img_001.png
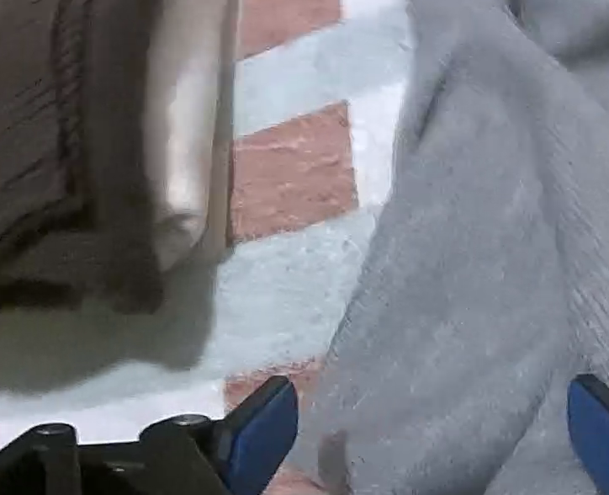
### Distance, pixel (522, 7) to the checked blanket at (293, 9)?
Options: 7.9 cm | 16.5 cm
16.5 cm

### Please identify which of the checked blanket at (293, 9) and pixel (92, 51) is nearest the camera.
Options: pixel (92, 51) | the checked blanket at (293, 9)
pixel (92, 51)

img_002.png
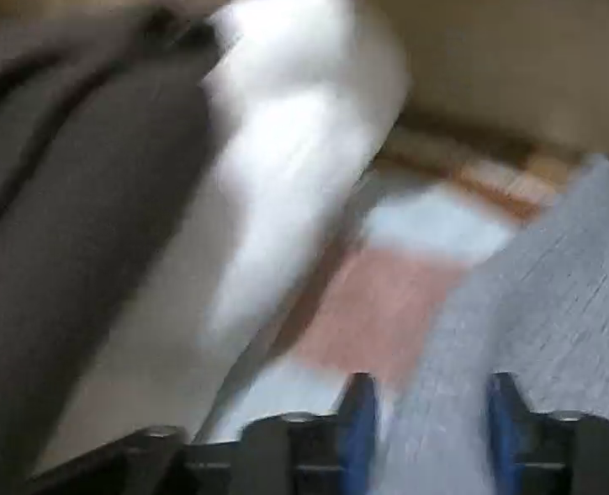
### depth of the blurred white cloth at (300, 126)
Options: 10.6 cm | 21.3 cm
21.3 cm

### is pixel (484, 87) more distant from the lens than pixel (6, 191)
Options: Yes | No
Yes

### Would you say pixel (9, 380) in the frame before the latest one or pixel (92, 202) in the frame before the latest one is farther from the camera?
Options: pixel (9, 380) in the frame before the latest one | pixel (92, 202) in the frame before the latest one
pixel (9, 380) in the frame before the latest one

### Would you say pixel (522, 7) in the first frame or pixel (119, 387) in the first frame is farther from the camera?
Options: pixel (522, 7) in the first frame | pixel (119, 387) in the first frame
pixel (119, 387) in the first frame

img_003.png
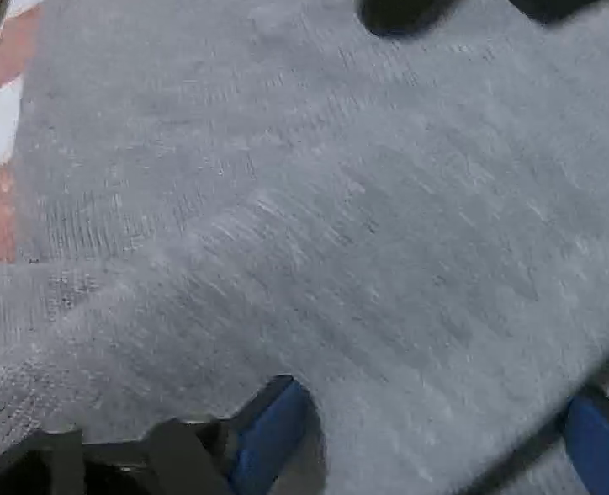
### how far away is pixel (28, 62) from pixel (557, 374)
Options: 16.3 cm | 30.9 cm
30.9 cm

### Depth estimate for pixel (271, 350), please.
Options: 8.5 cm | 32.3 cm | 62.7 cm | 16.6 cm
16.6 cm

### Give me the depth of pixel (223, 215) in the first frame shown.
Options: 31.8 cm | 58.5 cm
31.8 cm

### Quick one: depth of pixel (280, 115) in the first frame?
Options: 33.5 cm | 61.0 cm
33.5 cm

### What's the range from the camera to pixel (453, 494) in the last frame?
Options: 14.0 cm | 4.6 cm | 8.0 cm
14.0 cm

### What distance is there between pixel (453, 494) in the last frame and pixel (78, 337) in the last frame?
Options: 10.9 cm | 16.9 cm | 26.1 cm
10.9 cm

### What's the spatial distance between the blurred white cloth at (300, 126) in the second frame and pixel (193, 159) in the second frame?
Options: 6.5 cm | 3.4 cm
6.5 cm

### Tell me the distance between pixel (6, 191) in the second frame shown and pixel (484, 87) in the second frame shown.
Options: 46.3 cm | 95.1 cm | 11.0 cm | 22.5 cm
22.5 cm

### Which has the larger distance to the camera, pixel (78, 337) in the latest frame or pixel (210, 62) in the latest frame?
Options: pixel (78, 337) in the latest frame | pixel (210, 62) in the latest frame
pixel (210, 62) in the latest frame

